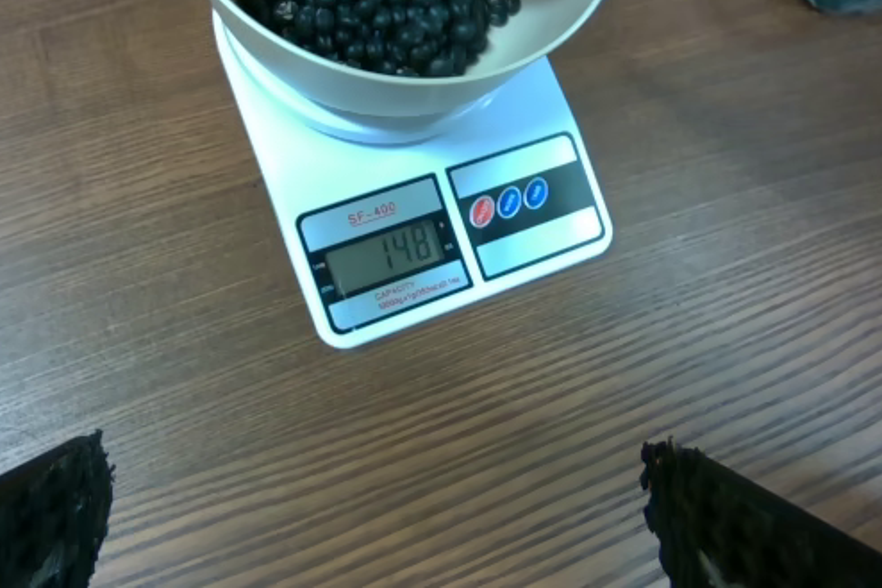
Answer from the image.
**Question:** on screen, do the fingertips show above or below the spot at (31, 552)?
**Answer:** Above

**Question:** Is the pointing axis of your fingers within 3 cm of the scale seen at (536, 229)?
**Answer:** No

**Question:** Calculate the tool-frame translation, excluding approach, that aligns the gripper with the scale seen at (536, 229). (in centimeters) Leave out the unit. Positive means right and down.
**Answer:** (6.9, 3.3)

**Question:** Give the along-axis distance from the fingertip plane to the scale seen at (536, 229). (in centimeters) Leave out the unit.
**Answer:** 18.5

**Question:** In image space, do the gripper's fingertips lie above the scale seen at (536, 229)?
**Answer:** No

